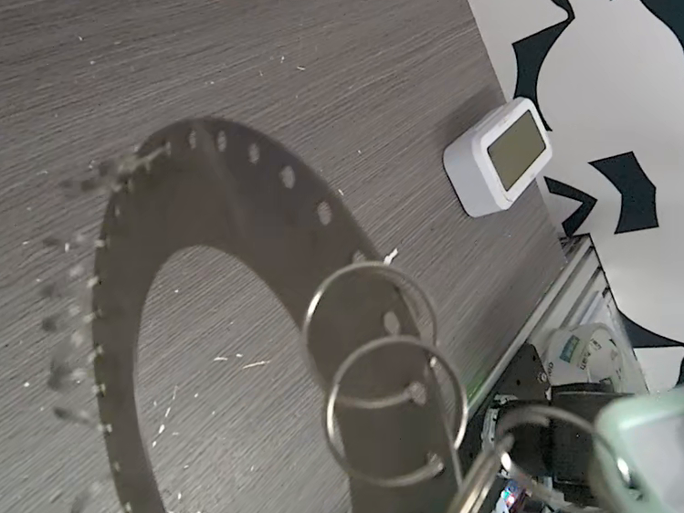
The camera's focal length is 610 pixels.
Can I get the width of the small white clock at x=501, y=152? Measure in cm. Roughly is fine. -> 8 cm
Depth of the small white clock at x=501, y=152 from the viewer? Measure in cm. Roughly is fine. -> 62 cm
